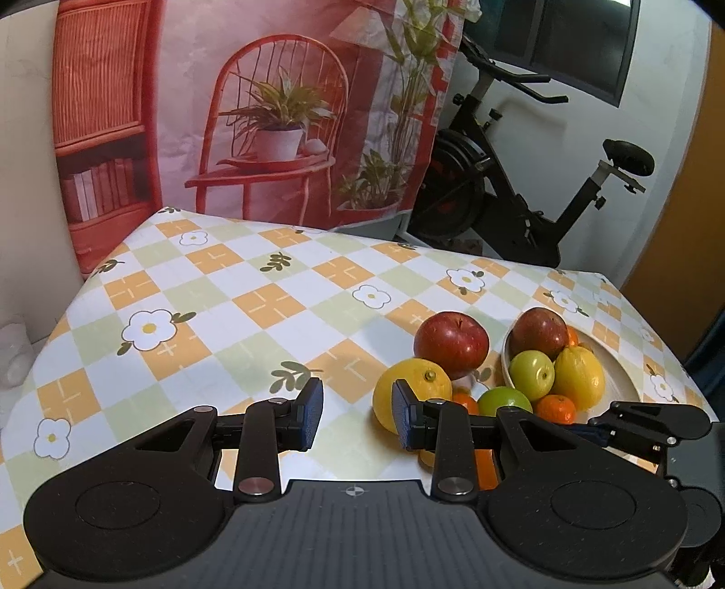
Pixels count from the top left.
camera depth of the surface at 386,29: 28.8 inches
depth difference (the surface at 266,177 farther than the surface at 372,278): 15.3 inches
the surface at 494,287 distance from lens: 17.8 inches
